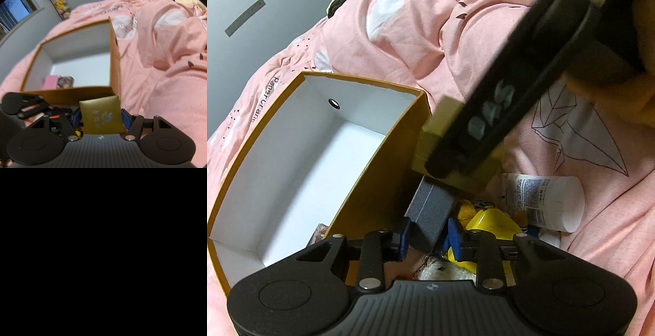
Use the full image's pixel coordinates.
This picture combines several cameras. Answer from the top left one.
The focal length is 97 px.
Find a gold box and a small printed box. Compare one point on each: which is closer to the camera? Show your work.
Gold box: pixel (102, 115), depth: about 12.2 cm
Small printed box: pixel (66, 81), depth: about 30.2 cm
Compare the depths: 12.2 < 30.2
Closer to the camera: gold box
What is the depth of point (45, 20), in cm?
121.9
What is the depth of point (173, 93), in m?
0.114
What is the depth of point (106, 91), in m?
0.161
